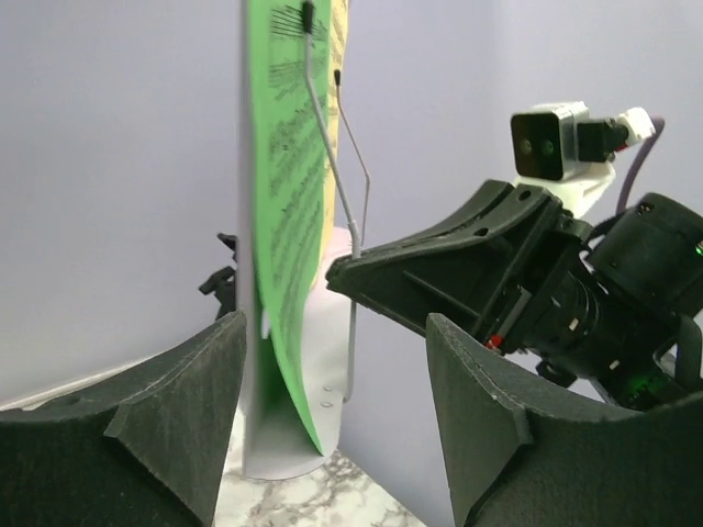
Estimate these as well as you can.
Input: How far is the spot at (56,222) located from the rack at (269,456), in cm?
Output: 55.5 centimeters
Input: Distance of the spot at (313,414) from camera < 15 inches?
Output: yep
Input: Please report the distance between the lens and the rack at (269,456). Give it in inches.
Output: 7.2 inches
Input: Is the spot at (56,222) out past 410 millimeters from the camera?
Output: yep
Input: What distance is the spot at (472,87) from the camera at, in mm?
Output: 665 millimeters
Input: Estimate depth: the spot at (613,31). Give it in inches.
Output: 22.5 inches
